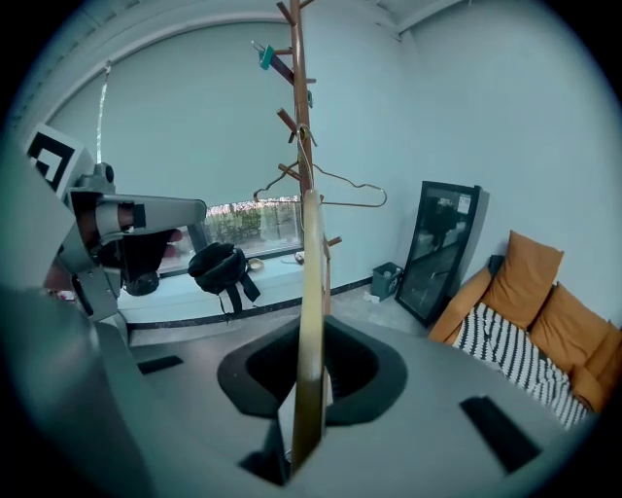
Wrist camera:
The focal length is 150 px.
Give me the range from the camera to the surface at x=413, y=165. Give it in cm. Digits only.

112

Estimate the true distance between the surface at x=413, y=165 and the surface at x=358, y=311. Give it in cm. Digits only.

145

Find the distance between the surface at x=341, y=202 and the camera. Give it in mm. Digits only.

1048

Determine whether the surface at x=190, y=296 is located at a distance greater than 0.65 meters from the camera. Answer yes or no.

Yes

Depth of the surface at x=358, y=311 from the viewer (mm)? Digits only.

1191

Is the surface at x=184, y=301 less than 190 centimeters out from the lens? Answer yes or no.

Yes

